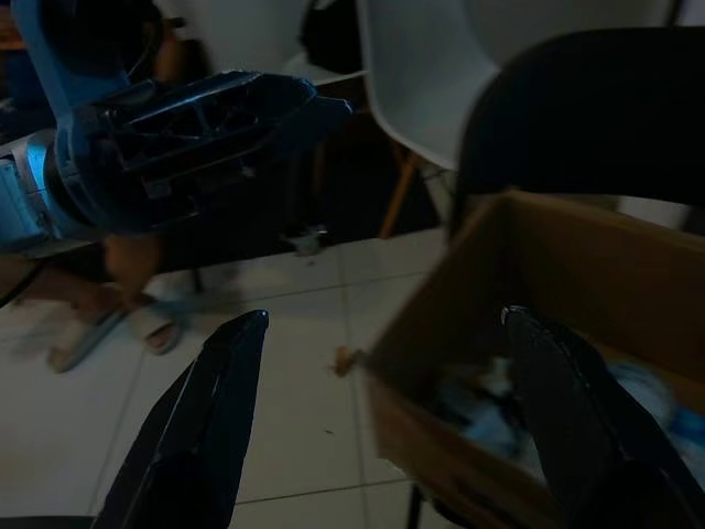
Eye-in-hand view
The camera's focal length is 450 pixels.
Measured in 3D, the distance from the spot at pixel 171,90 to the spot at pixel 389,100 is 917 mm.
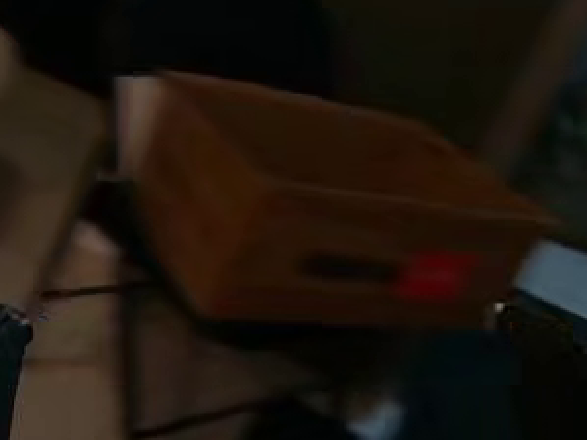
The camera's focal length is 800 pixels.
Measured in 3D, the distance from the spot at pixel 252,317 to the spot at pixel 128,63 is 356 mm.
